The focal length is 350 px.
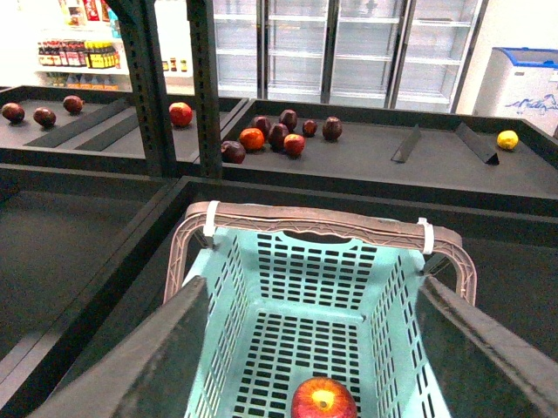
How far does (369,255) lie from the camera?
0.534m

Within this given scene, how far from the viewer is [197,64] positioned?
0.743 metres

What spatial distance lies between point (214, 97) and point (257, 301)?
0.479 m

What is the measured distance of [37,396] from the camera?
44.4cm

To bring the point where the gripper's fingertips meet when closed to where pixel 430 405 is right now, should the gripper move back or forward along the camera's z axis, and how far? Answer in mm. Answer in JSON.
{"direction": "forward", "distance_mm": 227}

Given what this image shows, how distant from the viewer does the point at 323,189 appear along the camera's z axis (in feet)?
3.072

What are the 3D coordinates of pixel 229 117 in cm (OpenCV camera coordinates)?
(-18.8, -36.2, 132.9)

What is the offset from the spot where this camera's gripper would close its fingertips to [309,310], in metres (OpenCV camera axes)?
(0.045, 0.149, 0.504)

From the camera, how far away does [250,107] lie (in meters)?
1.490

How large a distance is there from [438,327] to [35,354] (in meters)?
0.541

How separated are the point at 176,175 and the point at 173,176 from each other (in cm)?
1.2

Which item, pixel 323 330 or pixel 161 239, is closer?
pixel 323 330

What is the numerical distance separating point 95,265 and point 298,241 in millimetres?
362

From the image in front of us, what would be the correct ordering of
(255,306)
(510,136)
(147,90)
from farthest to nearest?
(510,136) → (147,90) → (255,306)

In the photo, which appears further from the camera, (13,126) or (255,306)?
(13,126)

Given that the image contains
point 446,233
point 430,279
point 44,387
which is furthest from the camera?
point 44,387

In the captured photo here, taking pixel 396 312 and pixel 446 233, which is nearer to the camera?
pixel 446 233

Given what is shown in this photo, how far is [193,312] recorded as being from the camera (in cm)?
8.4

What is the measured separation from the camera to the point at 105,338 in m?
0.543

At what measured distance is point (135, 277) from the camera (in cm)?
65.9

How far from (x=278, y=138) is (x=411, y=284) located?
3.074 ft

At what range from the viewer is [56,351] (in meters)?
0.473

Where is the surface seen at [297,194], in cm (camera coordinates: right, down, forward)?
(4.5, -4.4, 84.2)

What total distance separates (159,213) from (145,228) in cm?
6.0

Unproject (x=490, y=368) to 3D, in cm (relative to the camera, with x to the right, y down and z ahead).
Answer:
(4.2, 3.1, 6.9)

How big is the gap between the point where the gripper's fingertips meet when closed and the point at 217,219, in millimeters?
237

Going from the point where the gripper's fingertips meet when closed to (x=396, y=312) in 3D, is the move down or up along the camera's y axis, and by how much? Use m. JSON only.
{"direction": "down", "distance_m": 0.112}
